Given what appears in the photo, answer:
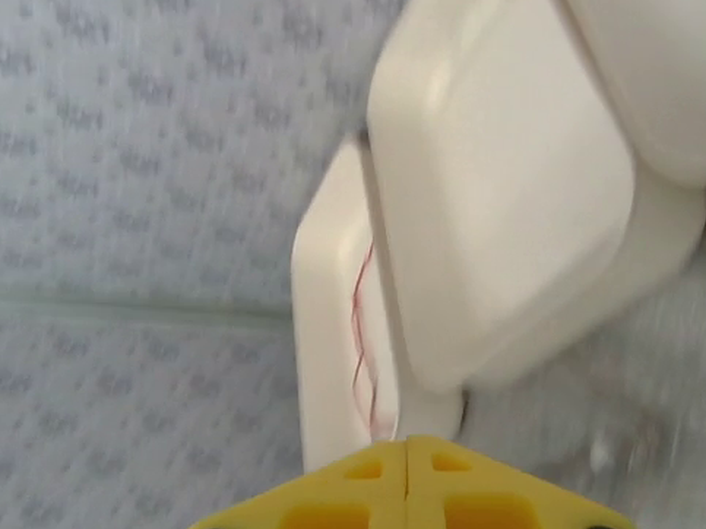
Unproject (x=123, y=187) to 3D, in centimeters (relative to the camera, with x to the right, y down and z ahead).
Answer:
(-28.3, -9.6, 72.8)

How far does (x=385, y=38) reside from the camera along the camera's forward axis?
58.8 cm

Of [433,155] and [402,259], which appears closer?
[402,259]

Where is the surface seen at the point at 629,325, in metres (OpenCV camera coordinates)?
(0.180, 0.040, 0.358)

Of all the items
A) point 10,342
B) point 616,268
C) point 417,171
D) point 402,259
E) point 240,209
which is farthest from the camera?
point 10,342

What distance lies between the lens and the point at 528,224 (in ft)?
1.502

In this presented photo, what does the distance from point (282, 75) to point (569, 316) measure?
41.7 cm

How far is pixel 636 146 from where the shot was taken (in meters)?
0.273

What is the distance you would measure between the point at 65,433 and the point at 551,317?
72.7 cm

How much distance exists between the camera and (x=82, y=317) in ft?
2.979

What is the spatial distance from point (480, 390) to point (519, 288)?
0.346 feet

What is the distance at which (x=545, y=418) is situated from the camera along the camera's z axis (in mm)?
423

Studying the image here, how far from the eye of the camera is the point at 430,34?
569 mm

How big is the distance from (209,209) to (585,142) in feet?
1.710

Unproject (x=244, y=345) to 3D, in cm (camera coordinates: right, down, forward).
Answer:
(-18.0, 13.6, 98.2)

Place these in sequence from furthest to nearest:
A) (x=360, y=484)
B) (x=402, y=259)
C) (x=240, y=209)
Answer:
(x=240, y=209) > (x=402, y=259) > (x=360, y=484)

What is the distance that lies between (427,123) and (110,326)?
602mm

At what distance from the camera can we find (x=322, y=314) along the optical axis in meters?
0.791

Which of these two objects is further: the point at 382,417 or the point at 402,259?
the point at 382,417

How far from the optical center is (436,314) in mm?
495

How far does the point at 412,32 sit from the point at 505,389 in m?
0.359

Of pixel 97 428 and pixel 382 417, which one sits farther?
pixel 97 428

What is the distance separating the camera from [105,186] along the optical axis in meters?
0.722
